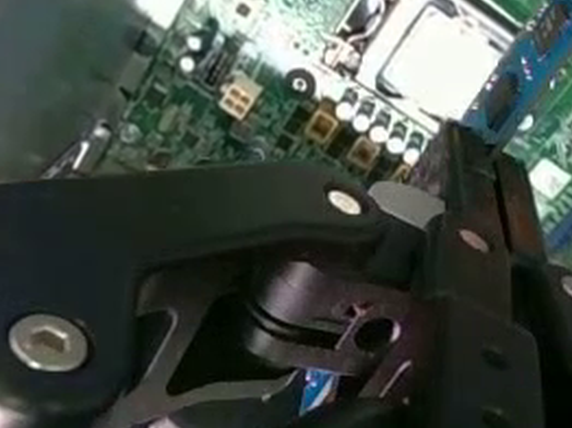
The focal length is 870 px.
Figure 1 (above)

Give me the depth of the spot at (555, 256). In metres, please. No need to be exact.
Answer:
0.31
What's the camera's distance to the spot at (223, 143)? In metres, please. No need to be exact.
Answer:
0.34
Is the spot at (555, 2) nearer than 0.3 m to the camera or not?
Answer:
yes
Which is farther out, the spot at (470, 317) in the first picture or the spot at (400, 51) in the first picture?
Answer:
spot at (400, 51) in the first picture
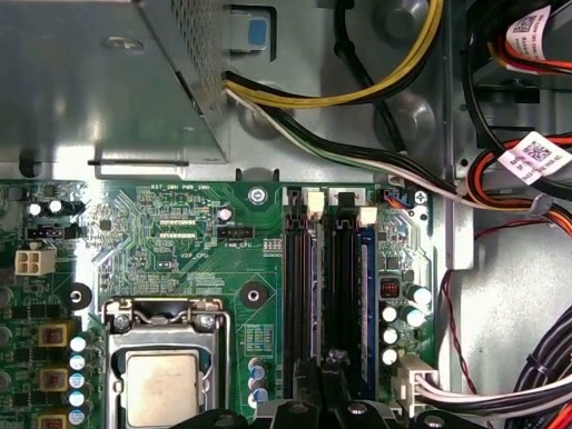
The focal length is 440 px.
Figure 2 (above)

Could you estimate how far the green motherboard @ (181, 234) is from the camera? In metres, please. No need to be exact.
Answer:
0.19
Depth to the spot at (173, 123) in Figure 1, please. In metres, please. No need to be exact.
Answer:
0.34
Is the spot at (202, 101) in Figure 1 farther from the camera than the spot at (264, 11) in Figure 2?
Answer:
yes
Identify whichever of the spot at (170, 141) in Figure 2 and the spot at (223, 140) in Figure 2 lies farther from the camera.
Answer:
spot at (223, 140) in Figure 2
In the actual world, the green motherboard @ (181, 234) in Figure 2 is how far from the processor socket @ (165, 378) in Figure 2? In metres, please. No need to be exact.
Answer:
0.06
